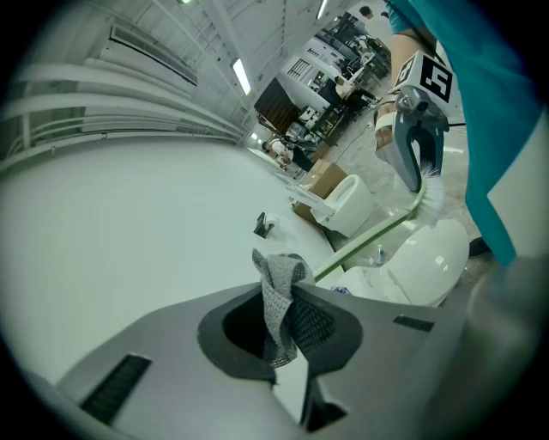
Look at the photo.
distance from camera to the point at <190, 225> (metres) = 0.599
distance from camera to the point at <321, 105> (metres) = 3.090
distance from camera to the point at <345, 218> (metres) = 1.352
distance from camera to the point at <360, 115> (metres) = 2.640
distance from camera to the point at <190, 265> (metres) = 0.451
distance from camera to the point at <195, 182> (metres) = 0.914
